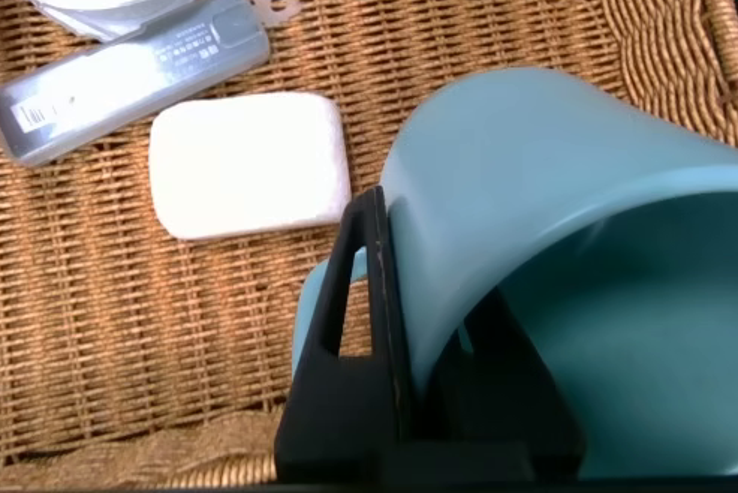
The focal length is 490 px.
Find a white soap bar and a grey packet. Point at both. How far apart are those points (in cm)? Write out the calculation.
White soap bar: at (249, 164), depth ≈ 20.6 cm
Grey packet: at (124, 77), depth ≈ 21.7 cm
Gap in the image plane ≈ 7.1 cm
Depth gap = 21.7 − 20.6 = 1.1 cm
Total distance = √(gap in the image plane² + depth gap²) = √(7.1² + 1.1²) = 7.2 cm
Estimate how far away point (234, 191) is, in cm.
20.4
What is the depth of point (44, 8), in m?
0.213
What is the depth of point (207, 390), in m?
0.221
